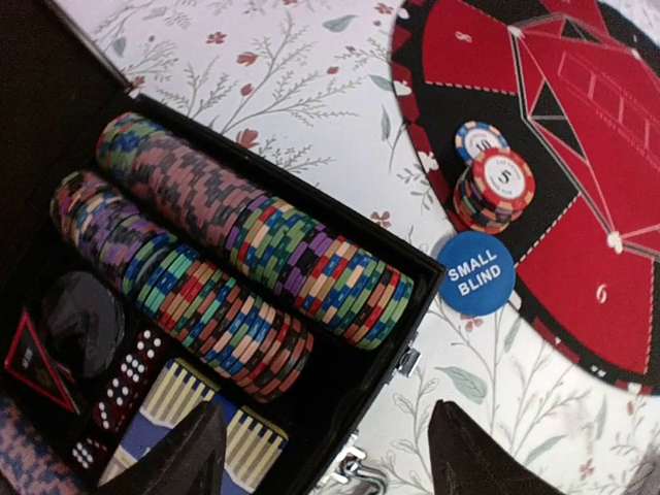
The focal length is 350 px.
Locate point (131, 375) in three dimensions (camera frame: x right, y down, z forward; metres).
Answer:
(-0.098, 0.067, 0.150)

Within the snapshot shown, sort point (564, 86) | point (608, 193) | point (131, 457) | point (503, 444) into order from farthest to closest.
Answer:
1. point (564, 86)
2. point (608, 193)
3. point (503, 444)
4. point (131, 457)

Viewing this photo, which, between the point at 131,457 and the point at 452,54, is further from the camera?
the point at 452,54

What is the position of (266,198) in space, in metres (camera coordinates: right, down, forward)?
(-0.027, -0.020, 0.154)

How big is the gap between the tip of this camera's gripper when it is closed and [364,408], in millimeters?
48

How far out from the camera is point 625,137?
22.3cm

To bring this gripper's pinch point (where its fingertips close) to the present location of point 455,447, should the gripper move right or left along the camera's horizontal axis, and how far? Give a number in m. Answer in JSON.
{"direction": "right", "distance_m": 0.032}

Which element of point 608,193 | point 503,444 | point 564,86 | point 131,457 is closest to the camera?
point 131,457

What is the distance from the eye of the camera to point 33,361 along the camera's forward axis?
0.14 m

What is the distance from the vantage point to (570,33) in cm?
26.0

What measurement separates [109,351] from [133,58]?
0.23m

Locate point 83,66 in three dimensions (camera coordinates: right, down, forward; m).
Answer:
(-0.147, -0.107, 0.159)

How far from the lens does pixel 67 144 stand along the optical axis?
165 mm

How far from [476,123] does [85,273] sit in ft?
0.86

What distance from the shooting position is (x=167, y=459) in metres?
0.06

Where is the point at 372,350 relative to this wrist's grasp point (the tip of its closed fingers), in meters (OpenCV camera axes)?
(0.019, -0.007, 0.049)

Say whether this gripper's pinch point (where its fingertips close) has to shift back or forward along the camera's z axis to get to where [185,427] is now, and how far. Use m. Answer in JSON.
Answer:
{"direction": "back", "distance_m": 0.019}

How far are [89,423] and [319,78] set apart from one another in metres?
0.26

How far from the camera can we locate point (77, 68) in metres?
0.16

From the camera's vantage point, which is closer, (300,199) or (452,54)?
(300,199)

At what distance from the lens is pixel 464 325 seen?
0.591 ft

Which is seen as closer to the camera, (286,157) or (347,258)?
(347,258)

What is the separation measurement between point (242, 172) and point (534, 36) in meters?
0.30

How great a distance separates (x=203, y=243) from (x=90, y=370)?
0.10m

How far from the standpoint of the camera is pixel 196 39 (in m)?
0.24

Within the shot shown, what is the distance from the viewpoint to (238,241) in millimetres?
147

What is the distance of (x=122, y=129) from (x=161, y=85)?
87mm
